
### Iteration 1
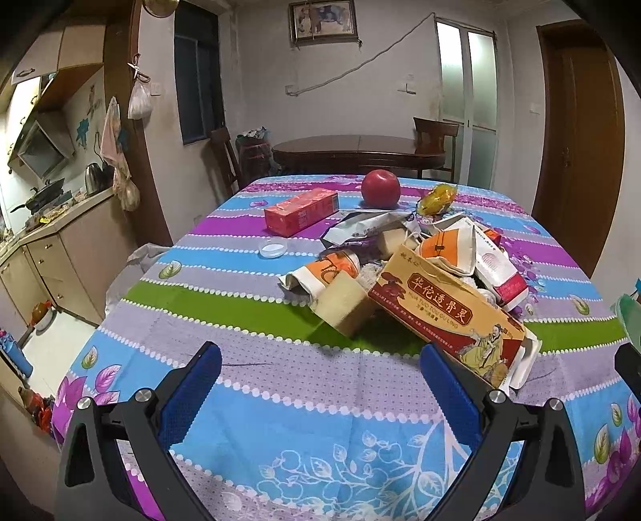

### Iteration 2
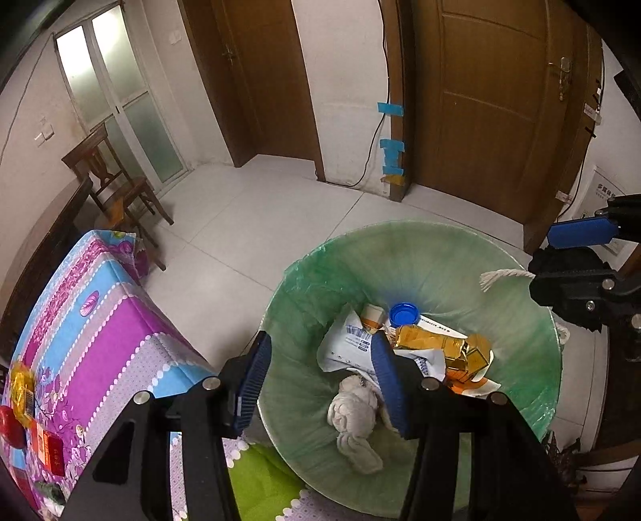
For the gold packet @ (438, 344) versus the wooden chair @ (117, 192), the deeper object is the wooden chair.
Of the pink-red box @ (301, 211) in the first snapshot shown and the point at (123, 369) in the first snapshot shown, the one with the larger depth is the pink-red box @ (301, 211) in the first snapshot shown.
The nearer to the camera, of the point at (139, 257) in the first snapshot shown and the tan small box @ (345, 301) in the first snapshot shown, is the tan small box @ (345, 301) in the first snapshot shown.
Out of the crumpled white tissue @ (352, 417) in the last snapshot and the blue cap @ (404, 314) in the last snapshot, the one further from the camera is the blue cap.
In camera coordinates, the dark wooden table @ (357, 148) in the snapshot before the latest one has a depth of 1178 millimeters.
